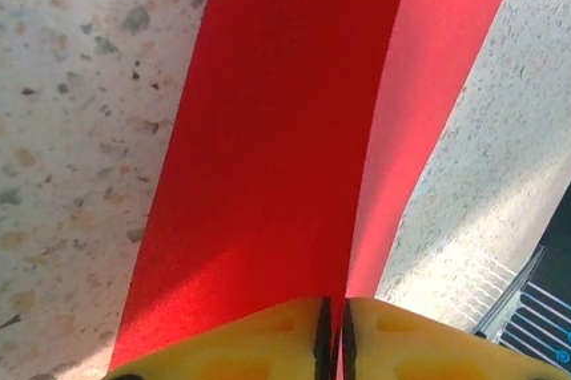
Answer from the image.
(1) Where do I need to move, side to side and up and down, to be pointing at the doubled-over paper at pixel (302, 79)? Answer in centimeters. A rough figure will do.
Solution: left by 0; up by 5
